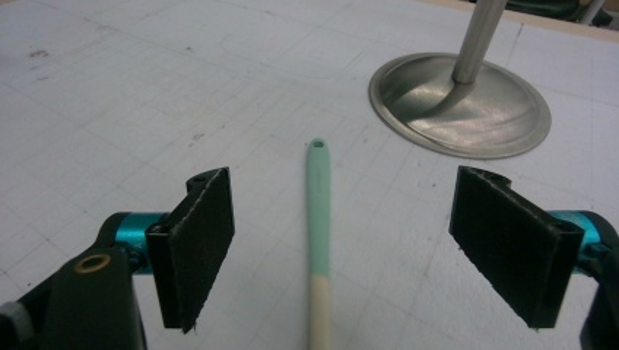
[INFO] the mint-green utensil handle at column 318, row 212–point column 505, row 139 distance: 5.7 inches
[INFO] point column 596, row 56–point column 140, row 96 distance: 16.9 inches
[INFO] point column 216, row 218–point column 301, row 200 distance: 4.4 inches
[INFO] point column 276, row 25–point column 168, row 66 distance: 5.2 inches
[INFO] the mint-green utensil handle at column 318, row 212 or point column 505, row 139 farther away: point column 505, row 139
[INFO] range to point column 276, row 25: 14.3 inches
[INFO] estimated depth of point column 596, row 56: 12.0 inches
